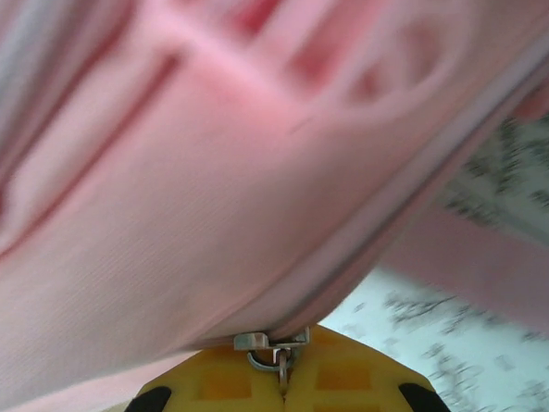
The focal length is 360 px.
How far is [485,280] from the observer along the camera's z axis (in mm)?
122

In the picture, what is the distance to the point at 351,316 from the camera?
13.7 cm

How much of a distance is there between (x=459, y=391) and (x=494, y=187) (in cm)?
7.3

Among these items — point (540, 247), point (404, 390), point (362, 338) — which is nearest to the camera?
point (404, 390)

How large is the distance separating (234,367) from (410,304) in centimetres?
8.2

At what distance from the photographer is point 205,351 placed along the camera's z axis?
0.250 ft

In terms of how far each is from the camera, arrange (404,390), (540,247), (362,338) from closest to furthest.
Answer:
(404,390), (540,247), (362,338)

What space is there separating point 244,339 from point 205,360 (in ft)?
0.03

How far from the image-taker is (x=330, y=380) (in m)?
0.07

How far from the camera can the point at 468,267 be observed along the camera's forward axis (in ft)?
0.40

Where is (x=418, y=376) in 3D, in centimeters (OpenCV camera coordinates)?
(2.6, 3.1, 6.4)

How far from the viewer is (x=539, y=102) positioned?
0.11m

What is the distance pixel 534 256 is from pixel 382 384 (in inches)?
3.44

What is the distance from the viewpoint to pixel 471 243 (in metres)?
0.12

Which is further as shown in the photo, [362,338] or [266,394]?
[362,338]

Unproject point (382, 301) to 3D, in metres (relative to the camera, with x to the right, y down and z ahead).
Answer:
(0.040, 0.035, 0.133)

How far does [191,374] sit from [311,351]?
0.03m

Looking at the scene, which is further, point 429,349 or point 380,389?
point 429,349

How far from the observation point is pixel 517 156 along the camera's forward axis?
0.12 meters

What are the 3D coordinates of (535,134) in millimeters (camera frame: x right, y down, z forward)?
(84, -23, 114)

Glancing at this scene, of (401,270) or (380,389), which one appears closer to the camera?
(380,389)

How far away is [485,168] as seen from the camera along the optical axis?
119mm

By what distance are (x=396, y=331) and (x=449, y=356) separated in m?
0.02
